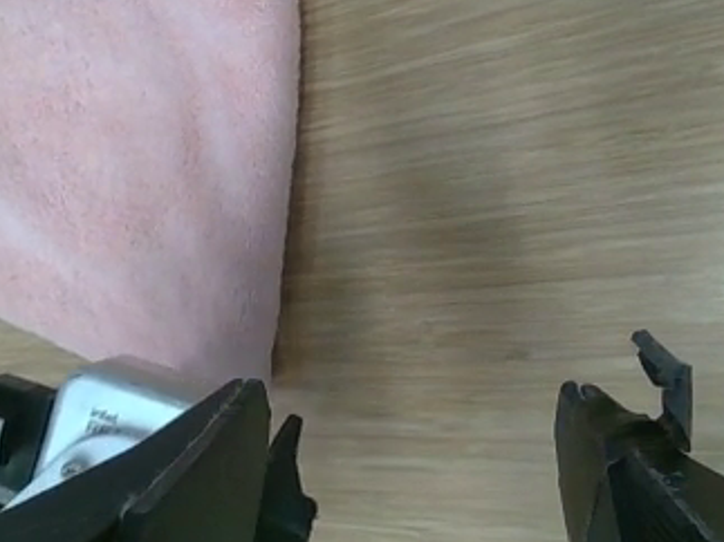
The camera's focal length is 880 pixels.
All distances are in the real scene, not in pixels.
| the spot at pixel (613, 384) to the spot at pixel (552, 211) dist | 63 millimeters |
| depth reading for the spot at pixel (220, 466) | 117 millimeters |
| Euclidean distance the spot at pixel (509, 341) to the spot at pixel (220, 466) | 204 millimeters |
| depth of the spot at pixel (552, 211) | 284 millimeters |
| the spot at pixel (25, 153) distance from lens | 377 millimeters |
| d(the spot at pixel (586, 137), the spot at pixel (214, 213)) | 139 millimeters |
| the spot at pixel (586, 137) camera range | 270 millimeters |
